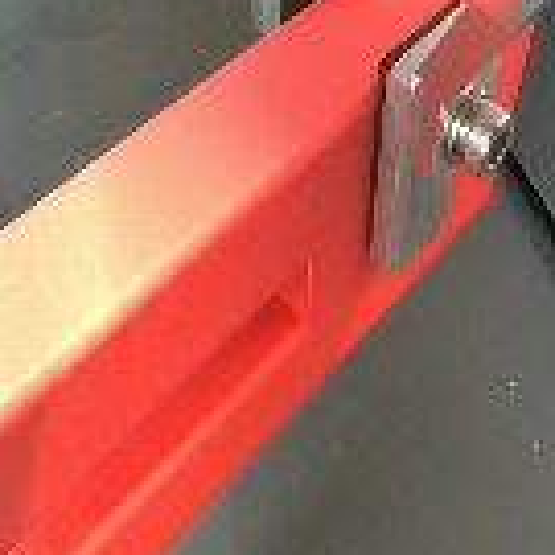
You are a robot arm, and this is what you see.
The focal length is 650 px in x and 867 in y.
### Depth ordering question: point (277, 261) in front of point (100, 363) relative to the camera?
no

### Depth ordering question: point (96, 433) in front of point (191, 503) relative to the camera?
yes

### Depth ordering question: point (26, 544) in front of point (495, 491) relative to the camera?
yes

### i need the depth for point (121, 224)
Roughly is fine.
Close to 113 mm.

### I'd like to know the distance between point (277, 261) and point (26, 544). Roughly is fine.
They're about 66 mm apart.

